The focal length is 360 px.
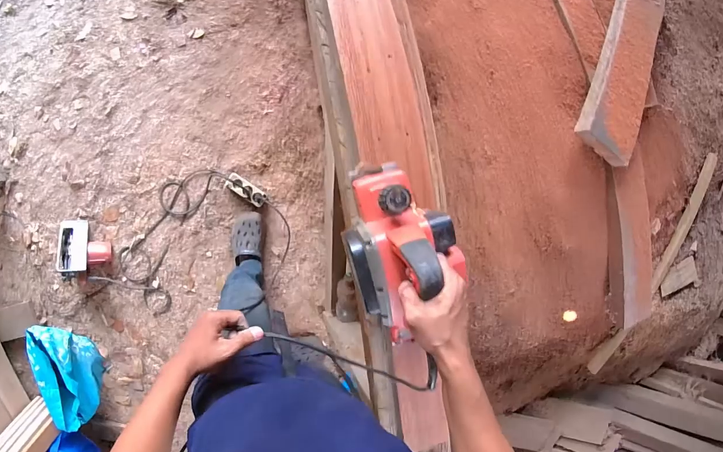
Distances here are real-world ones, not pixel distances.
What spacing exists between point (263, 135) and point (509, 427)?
59.07 inches

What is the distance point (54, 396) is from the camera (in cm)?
87.9

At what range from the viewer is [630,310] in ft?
2.285

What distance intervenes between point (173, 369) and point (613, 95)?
2.961ft

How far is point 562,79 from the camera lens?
62.8 cm

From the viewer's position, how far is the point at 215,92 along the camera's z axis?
1196mm

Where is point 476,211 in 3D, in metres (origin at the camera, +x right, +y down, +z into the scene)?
(0.260, -0.034, 0.774)

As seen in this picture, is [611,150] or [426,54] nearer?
[611,150]

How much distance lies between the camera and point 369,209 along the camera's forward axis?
1.601 ft

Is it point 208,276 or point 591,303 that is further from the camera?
point 208,276

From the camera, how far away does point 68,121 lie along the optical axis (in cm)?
103.2

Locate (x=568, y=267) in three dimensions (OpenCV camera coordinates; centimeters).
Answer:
(50.8, 9.6, 76.3)

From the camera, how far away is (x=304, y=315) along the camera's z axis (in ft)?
4.470

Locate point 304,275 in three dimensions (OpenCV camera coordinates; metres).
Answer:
(-0.220, 0.191, 1.366)

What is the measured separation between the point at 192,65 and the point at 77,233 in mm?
789

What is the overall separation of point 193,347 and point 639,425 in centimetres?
194.4

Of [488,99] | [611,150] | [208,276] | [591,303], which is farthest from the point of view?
[208,276]

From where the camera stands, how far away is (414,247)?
0.423 m

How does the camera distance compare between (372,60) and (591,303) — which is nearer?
(372,60)

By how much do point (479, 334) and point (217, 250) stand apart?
983 millimetres

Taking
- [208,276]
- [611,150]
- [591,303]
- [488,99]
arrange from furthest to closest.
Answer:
[208,276] → [591,303] → [488,99] → [611,150]

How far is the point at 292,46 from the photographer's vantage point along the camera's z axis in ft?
3.754

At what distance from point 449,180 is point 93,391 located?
156.9 centimetres
